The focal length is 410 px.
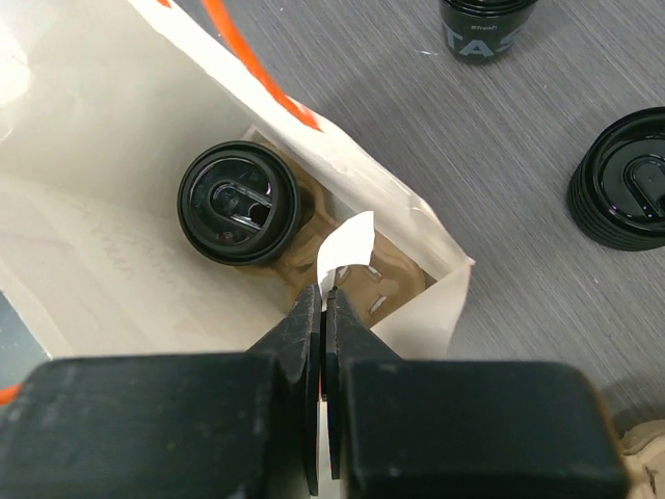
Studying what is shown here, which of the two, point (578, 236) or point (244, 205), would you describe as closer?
point (244, 205)

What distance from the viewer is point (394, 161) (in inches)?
15.13

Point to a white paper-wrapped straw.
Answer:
[346, 247]

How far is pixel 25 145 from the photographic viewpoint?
205 mm

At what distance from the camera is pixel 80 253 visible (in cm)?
20.0

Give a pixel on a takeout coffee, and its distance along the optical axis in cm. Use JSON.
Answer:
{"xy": [237, 202], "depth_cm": 28.0}

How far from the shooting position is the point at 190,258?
282mm

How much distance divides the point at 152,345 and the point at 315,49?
0.34m

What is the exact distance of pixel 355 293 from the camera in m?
0.34

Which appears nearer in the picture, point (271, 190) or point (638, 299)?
point (271, 190)

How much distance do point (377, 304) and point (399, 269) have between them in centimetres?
3.3

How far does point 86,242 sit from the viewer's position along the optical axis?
0.690 feet

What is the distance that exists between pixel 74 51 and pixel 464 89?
0.31 metres

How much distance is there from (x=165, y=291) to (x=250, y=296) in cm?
8.4

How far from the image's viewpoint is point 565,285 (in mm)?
342

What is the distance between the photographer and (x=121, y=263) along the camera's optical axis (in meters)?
0.22

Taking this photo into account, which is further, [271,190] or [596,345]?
[596,345]

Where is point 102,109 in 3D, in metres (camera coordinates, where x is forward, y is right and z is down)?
(0.228, -0.131, -0.079)

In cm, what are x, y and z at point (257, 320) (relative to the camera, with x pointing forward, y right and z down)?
(27.6, -5.2, 4.9)
